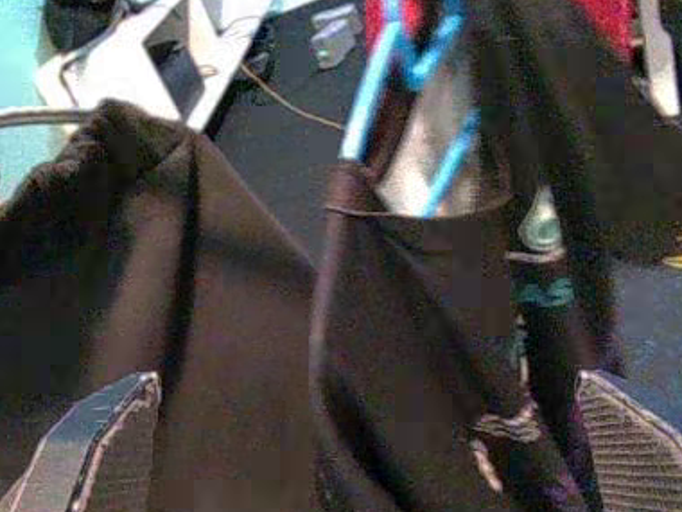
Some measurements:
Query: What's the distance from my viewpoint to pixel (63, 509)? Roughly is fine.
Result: about 3 inches
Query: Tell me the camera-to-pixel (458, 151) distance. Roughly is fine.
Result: about 14 inches
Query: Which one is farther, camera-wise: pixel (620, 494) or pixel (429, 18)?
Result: pixel (429, 18)
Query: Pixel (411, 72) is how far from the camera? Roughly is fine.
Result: about 13 inches
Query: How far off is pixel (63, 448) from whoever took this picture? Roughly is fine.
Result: about 3 inches
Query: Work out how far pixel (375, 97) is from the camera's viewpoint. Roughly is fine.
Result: about 13 inches
